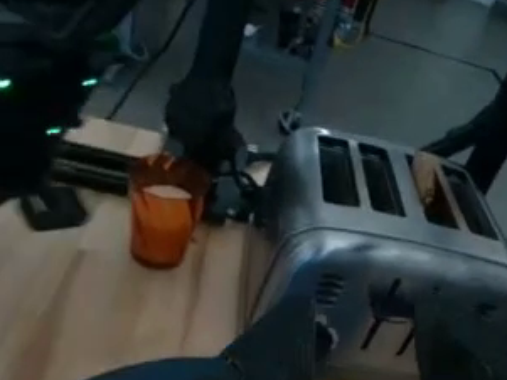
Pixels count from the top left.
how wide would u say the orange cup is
3.0 inches.
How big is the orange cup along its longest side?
5.2 inches.
